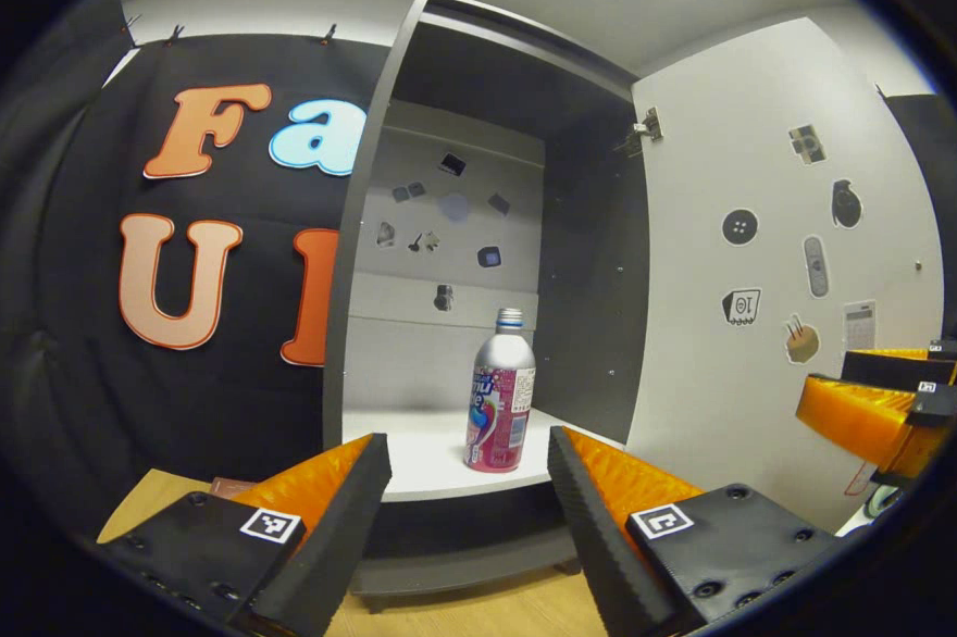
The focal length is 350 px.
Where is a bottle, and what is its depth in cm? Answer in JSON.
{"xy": [500, 394], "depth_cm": 32.5}
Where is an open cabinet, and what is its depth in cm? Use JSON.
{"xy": [380, 241], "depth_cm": 55.4}
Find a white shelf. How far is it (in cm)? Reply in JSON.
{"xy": [424, 459], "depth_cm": 33.3}
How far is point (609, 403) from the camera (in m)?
0.418
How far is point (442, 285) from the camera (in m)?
0.572
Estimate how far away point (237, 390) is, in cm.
56.0
